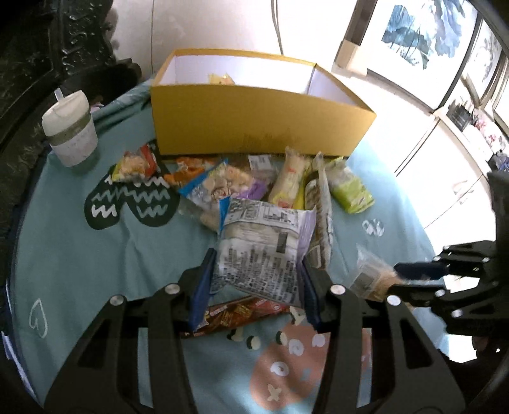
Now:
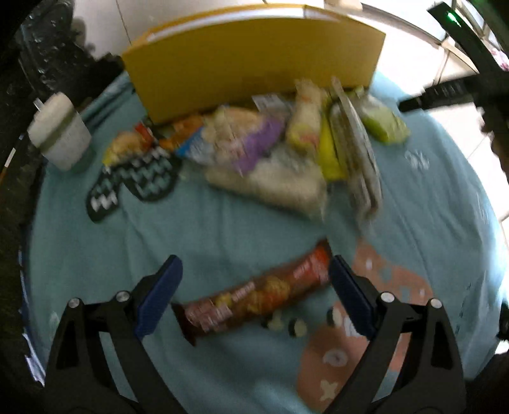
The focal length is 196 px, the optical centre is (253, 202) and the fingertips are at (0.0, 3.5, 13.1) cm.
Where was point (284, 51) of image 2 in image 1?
[285, 122]
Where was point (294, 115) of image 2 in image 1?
[278, 182]
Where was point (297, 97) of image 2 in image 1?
[285, 165]
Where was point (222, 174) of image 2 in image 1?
[213, 219]
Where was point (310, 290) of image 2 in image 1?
[266, 316]
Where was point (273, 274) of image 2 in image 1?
[241, 301]
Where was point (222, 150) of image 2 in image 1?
[217, 200]
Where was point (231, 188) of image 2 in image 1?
[218, 231]
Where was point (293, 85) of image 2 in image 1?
[284, 151]
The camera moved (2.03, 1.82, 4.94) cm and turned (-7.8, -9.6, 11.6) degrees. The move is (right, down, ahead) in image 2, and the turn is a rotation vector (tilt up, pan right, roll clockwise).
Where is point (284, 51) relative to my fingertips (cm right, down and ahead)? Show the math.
In image 1: (285, 122)
Lens distortion: too large to triangulate
Estimated depth ~ 16.5 cm
Right of the camera ~ 3.4 cm
Down from the camera ~ -16.5 cm
From the fingertips = (right, down, depth) - fingertips = (3.4, -16.5, 16.5) - (0.0, 3.5, 13.1) = (3.4, -20.0, 3.4) cm
Between the fingers? no
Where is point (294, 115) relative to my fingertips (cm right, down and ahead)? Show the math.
In image 1: (278, 182)
Lens distortion: too large to triangulate
Estimated depth ~ 16.5 cm
Right of the camera ~ 3.8 cm
Down from the camera ~ -8.0 cm
From the fingertips = (right, down, depth) - fingertips = (3.8, -8.0, 16.5) - (0.0, 3.5, 13.1) = (3.8, -11.5, 3.4) cm
Between the fingers? no
